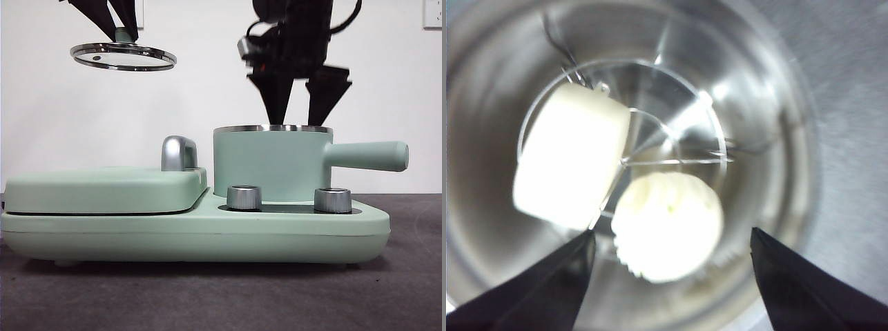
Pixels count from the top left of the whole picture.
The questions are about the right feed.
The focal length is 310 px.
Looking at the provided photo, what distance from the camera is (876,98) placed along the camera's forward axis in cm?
25.2

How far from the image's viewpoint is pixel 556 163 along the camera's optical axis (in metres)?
0.132

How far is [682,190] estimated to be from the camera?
0.142 metres

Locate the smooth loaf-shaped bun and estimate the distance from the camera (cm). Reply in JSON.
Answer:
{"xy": [570, 165], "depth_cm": 13.2}

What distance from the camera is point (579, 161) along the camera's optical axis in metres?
0.132

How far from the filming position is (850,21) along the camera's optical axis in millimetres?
238

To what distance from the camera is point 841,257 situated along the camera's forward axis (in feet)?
0.917

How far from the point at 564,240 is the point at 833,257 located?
23.1 cm

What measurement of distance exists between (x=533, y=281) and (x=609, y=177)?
65 millimetres

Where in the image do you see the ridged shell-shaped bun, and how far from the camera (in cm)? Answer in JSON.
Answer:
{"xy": [668, 226], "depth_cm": 13.7}

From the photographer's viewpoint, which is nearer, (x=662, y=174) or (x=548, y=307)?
(x=548, y=307)

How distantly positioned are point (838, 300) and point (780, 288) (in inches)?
0.93

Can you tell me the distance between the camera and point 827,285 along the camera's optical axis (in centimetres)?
7.9

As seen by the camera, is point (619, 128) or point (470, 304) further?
point (619, 128)

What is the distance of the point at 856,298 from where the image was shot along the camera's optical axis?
0.074m

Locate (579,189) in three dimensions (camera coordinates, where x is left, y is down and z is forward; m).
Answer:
(0.041, 0.011, 0.136)

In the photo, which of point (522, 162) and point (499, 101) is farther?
point (499, 101)

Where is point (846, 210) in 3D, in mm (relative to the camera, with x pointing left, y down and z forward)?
(-150, 40, 270)

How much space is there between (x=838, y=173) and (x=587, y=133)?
0.724 feet
